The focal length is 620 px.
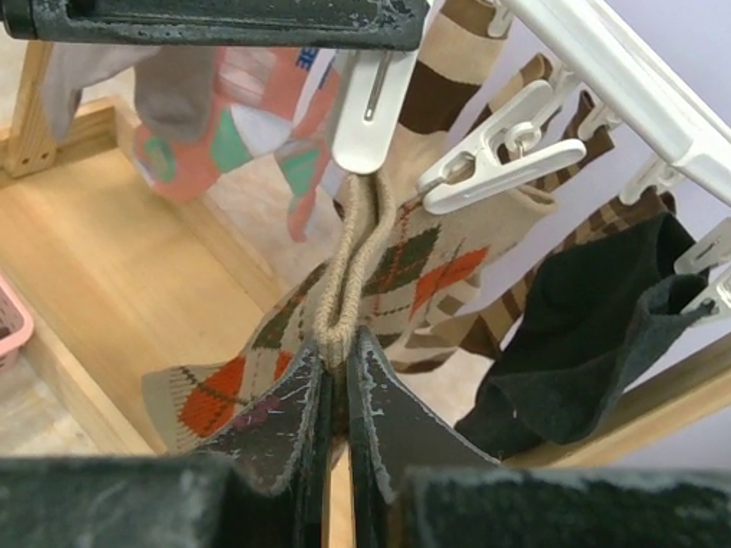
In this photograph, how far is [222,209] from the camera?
72.5 cm

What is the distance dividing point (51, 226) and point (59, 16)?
0.583 m

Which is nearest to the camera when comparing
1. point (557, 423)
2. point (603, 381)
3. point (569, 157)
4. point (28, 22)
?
point (28, 22)

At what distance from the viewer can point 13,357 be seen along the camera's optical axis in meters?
0.502

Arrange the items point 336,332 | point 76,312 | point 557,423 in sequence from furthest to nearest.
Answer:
point 76,312, point 557,423, point 336,332

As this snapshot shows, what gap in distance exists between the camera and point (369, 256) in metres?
0.148

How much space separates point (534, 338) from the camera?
43.5cm

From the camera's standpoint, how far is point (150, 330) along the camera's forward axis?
61.3 centimetres

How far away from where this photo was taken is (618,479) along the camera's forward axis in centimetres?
3.3

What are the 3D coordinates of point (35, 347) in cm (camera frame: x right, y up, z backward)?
(-28.0, -6.2, -52.5)

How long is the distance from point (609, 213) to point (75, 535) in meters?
0.422

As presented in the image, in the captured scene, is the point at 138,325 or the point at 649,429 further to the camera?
the point at 138,325

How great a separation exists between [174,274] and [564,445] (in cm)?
43.9

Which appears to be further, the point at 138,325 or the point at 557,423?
the point at 138,325

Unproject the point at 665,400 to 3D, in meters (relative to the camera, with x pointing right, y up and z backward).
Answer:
(0.163, -0.069, -0.340)

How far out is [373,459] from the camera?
2.98 inches

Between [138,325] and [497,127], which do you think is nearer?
[497,127]

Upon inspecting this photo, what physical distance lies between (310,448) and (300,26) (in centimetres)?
8.9

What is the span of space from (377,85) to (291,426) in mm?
91

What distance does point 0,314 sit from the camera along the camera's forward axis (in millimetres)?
510

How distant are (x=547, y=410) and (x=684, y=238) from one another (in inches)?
5.01

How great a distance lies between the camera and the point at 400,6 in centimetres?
13.5

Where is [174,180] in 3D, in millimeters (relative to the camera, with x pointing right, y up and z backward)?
(-200, 98, -646)
